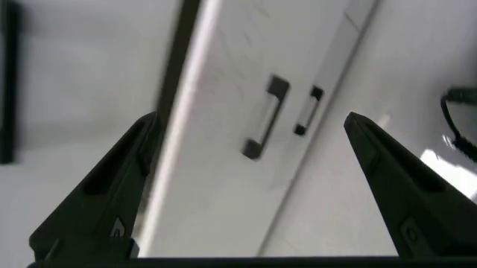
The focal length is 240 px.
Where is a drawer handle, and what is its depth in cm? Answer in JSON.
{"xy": [302, 122], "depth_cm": 41.9}
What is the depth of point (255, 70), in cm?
28.6
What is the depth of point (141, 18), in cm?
18.4
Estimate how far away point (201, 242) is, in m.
0.38
